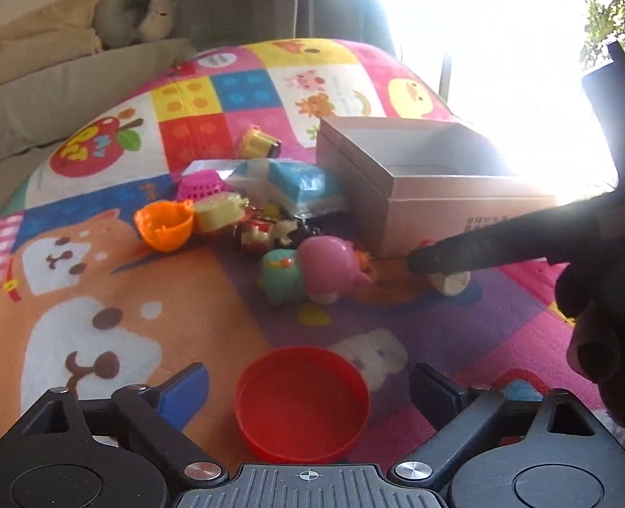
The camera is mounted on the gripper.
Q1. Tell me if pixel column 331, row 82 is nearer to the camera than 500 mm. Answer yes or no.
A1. no

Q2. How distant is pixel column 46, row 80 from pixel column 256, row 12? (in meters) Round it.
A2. About 0.74 m.

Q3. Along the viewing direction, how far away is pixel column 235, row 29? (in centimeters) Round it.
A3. 115 cm, roughly.

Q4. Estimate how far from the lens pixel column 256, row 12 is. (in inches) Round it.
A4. It's about 38 in away.

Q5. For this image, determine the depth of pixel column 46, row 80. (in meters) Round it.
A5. About 0.84 m from the camera.

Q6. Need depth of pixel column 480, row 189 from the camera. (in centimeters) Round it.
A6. About 26 cm from the camera.

